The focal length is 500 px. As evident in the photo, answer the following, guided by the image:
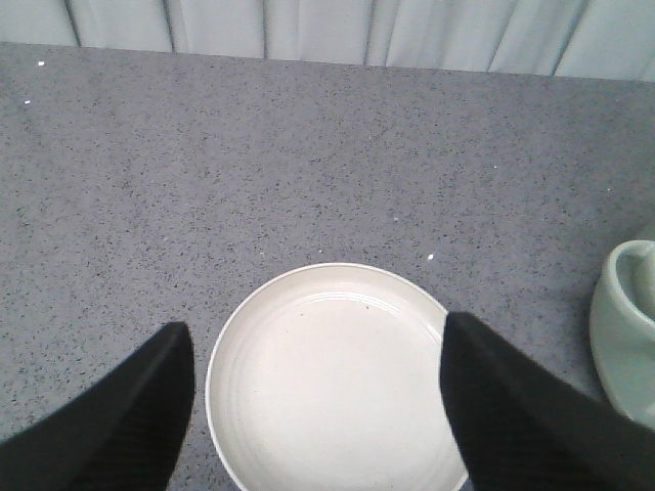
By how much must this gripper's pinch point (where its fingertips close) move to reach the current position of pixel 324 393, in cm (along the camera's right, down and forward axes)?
(0.6, 9.4, 25.2)

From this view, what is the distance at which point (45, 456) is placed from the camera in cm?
6.8

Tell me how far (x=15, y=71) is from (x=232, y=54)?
26.0cm

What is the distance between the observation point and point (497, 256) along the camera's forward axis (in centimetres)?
46.7

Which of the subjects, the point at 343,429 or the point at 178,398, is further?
the point at 343,429

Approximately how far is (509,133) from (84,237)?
457 mm

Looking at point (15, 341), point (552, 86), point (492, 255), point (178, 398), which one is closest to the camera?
point (178, 398)

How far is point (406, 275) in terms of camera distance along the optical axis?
17.70 inches

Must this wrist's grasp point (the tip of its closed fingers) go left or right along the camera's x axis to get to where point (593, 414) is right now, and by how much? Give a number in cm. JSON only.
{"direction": "right", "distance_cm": 4.1}

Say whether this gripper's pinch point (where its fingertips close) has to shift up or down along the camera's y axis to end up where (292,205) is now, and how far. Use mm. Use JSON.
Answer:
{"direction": "up", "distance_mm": 48}

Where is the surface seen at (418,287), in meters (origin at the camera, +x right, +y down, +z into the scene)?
(0.081, 0.052, 0.409)

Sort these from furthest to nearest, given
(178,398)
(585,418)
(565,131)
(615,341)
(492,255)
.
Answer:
(565,131), (492,255), (615,341), (178,398), (585,418)

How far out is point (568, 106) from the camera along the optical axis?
2.003 ft

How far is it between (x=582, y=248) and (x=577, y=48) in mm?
285

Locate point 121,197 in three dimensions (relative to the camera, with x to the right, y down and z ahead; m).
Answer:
(-0.190, -0.025, 0.498)

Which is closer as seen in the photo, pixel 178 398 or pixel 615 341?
pixel 178 398

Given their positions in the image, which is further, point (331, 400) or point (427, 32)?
point (427, 32)

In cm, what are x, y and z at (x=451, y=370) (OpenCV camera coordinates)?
(3.0, 3.2, 11.2)

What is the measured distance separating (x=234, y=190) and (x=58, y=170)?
180 mm

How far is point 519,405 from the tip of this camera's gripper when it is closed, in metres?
0.05

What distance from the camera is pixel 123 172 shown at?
0.52m

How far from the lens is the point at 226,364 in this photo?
0.37m

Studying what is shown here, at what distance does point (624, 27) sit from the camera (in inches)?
23.36

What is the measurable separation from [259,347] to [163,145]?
26.5cm

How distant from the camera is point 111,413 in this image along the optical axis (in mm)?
80

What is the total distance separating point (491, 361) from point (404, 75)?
1.942 ft

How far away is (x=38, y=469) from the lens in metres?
0.07
